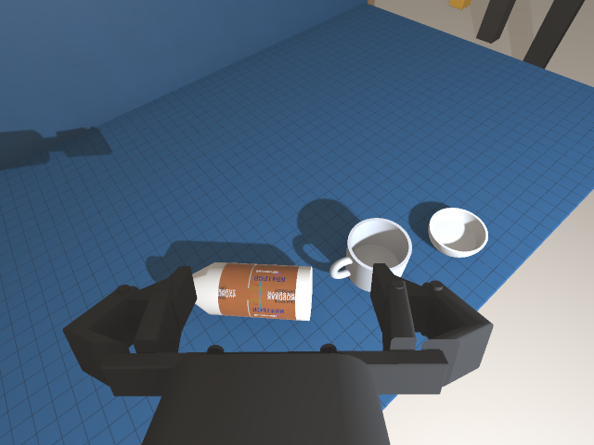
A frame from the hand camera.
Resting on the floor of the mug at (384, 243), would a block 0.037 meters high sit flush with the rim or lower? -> Yes.
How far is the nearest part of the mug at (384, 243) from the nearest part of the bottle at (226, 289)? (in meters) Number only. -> 0.022
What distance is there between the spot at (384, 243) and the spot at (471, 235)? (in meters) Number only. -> 0.128
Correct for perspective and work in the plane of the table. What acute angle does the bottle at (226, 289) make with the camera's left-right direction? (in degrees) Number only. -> 5
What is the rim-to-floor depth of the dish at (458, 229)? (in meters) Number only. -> 0.020
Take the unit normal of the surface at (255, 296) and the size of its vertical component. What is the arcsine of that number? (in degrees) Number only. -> 56
